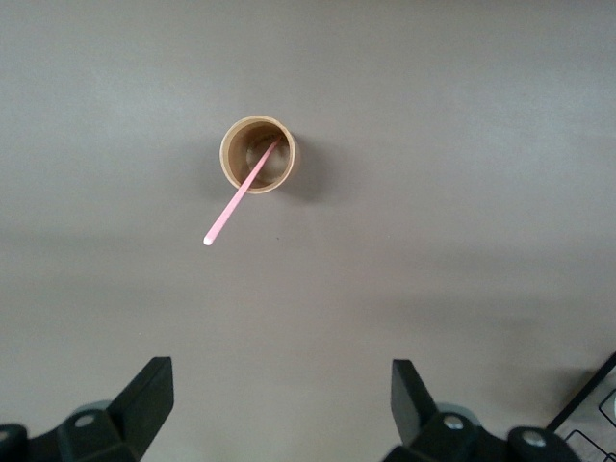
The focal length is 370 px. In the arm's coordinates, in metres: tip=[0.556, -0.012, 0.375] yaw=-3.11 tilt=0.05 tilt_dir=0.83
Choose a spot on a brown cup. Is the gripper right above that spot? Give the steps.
Brown cup: pixel (238, 149)
Going straight down, the gripper lands at: (309, 233)
Error right in the picture ≈ -0.082 m
Error up in the picture ≈ 0.115 m
Picture right, in the arm's axes = (cos(yaw), sin(yaw)) = (cos(-3.11), sin(-3.11)) = (-1.000, -0.032)
Picture up, in the arm's axes = (-sin(yaw), cos(yaw)) = (0.032, -1.000)
Move = error right × picture right + error up × picture up = -0.082 × (-1.000, -0.032) + 0.115 × (0.032, -1.000) = (0.086, -0.112) m
Target = tip + move = (0.556, -0.012) + (0.086, -0.112) = (0.642, -0.124) m
Length of the move = √(0.086² + (-0.112)²) = 0.141 m
Lined up (within 0.02 m)? 0.141 ≥ 0.02, so no
